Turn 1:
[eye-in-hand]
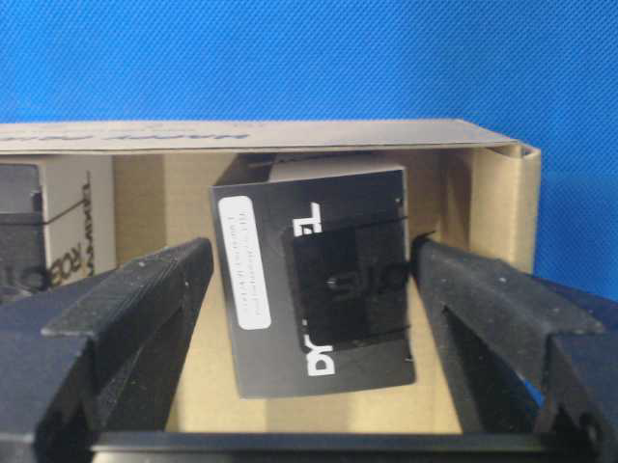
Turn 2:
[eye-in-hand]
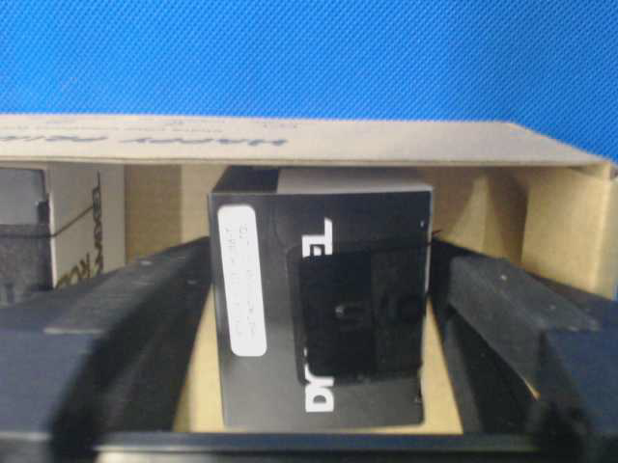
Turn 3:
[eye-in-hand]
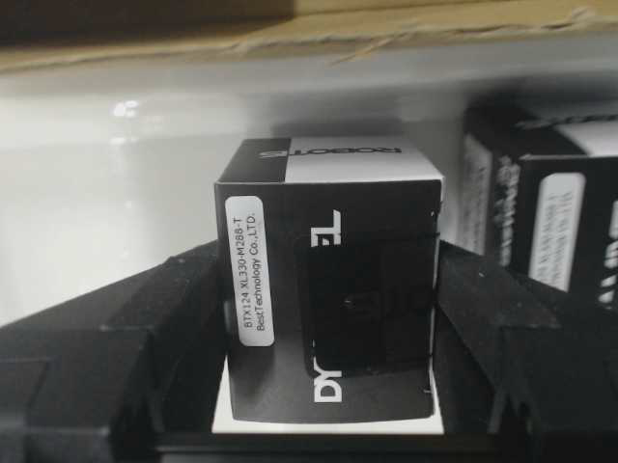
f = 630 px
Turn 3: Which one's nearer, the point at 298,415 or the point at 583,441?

The point at 583,441

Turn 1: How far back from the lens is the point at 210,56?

18.9 centimetres

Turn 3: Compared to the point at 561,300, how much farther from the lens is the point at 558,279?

2.9 centimetres

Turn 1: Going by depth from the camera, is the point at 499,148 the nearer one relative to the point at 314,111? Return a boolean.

True

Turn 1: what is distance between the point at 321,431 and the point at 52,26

16.1 centimetres

